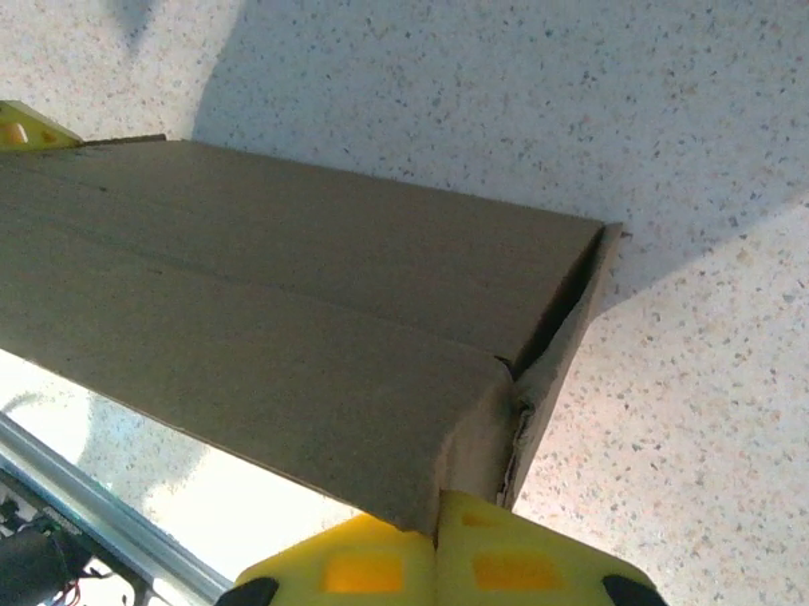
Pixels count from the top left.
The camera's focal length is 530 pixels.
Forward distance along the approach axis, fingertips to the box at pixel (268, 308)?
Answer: 0.046 meters
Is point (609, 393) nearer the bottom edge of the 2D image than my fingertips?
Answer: No
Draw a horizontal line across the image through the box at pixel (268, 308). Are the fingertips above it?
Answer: No
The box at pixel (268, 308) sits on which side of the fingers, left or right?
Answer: Left
